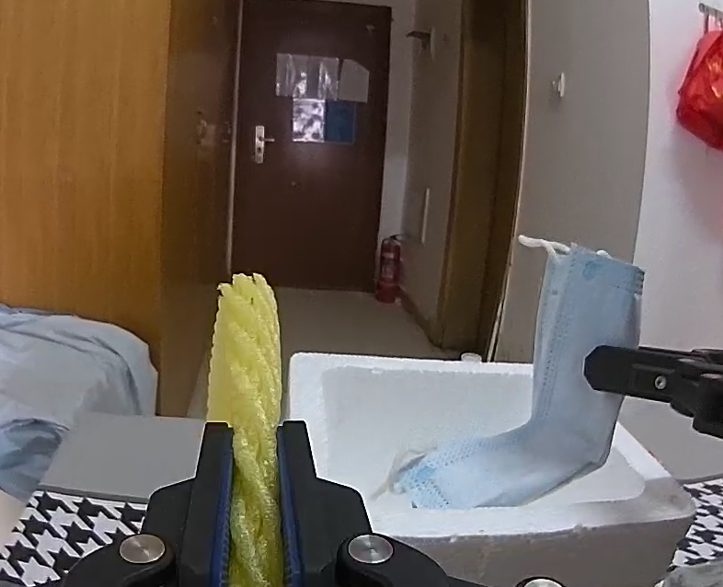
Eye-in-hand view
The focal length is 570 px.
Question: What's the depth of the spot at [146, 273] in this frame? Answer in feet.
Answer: approx. 4.5 ft

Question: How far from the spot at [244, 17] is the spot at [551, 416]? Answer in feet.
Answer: approx. 12.8 ft

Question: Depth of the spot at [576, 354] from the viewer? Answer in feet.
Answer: approx. 0.8 ft

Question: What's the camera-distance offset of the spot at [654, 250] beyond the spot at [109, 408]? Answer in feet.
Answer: approx. 1.0 ft

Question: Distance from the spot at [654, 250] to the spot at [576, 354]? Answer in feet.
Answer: approx. 4.7 ft

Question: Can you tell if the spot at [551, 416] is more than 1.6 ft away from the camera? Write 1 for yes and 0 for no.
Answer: 0

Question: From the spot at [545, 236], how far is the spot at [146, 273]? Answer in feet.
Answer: approx. 4.5 ft

